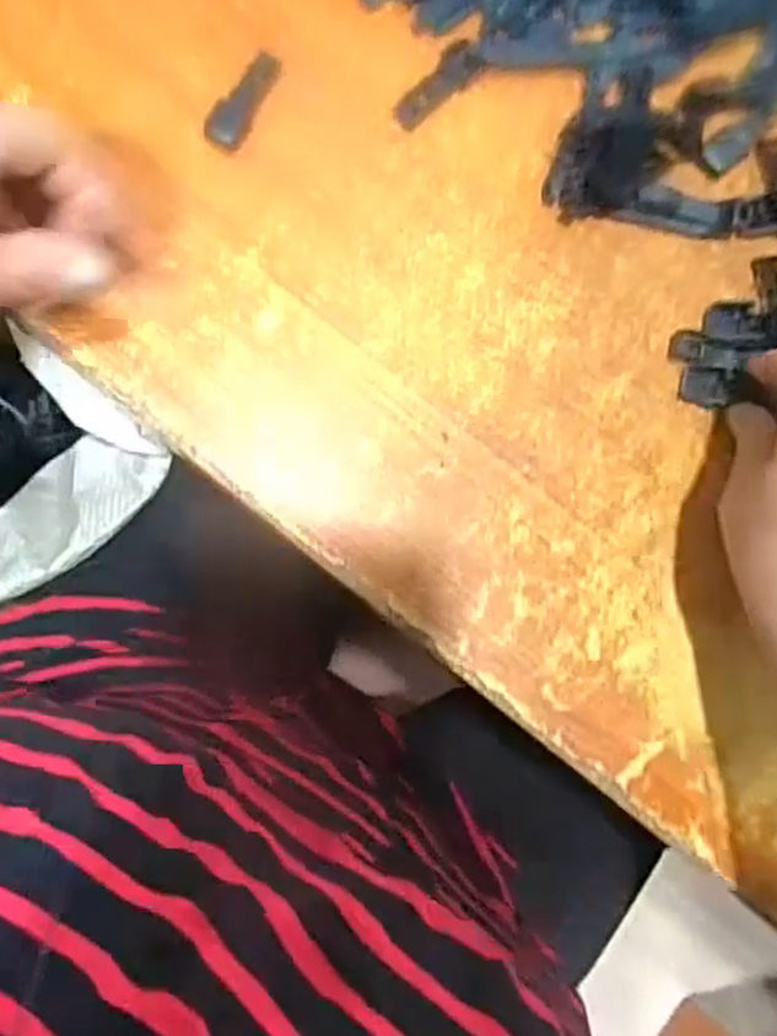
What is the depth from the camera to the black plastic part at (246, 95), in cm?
38.1
